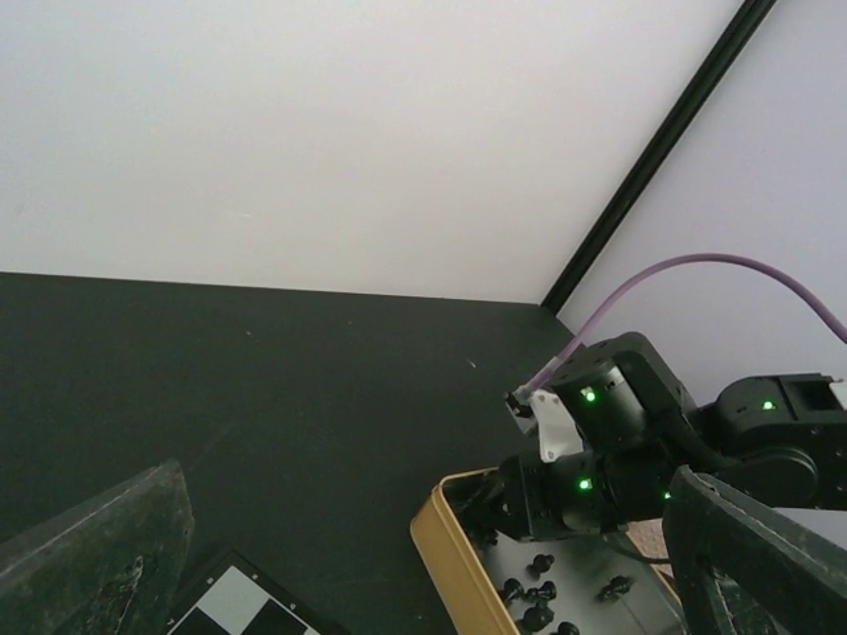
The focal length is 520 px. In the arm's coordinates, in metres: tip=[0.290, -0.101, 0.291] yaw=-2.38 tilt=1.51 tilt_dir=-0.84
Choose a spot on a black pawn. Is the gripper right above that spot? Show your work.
Black pawn: at (512, 589)
Where the gripper would land: below the picture
Gap right in the picture ~ 0.194 m
Gap up in the picture ~ 0.193 m
Picture right, in the arm's axes = (cos(yaw), sin(yaw)) = (cos(-2.38), sin(-2.38)) = (-0.724, -0.690)
Picture up, in the arm's axes = (-sin(yaw), cos(yaw)) = (0.690, -0.724)
Move = gap right * picture right + gap up * picture up = 0.194 * (-0.724, -0.690) + 0.193 * (0.690, -0.724) = (-0.007, -0.274) m
New position = tip + move = (0.290, -0.101) + (-0.007, -0.274) = (0.283, -0.375) m
Length of the move = sqrt((-0.007)**2 + (-0.274)**2) = 0.274 m
Lined up (within 0.02 m)? 0.274 >= 0.02, so no
